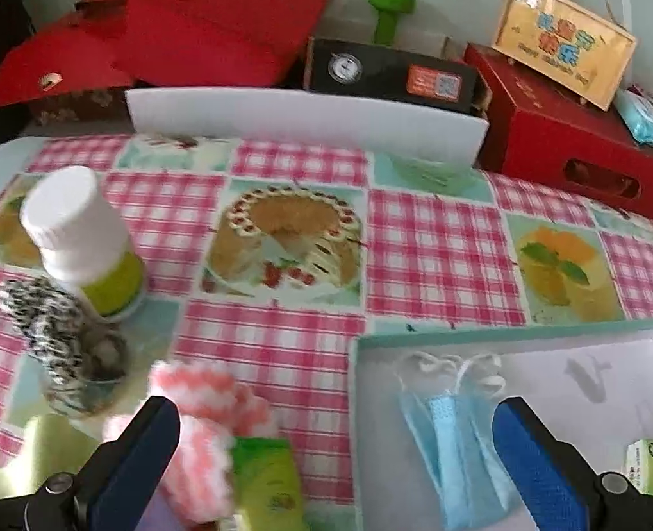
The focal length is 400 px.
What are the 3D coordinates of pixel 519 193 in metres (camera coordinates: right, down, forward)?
(0.189, -0.073, 0.350)

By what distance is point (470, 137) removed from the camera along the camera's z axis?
387mm

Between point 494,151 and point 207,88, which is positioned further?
point 494,151

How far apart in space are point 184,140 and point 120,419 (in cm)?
28.2

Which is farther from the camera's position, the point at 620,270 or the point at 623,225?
the point at 623,225

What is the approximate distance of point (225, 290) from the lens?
0.264 metres

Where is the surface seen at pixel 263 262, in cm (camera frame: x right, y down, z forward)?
(-4.5, -0.2, 28.0)

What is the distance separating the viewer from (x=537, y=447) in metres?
0.076

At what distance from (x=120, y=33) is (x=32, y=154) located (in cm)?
20.3

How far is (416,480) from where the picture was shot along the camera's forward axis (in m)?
0.190

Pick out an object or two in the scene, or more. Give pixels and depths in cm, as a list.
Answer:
- yellow-green cloth (43, 466): 10.9 cm
- pink-and-white striped cloth (207, 428): 15.0 cm
- checked tablecloth (437, 248): 29.9 cm
- white pill bottle (79, 242): 17.9 cm
- black-and-white scrunchie (50, 325): 18.1 cm

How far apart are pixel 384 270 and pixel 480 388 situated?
0.108m

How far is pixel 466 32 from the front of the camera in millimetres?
552

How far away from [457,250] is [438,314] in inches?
2.60

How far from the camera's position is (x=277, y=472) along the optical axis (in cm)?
16.3

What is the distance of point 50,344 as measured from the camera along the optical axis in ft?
0.584

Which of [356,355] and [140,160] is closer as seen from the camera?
[356,355]

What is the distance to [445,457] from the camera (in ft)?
0.586
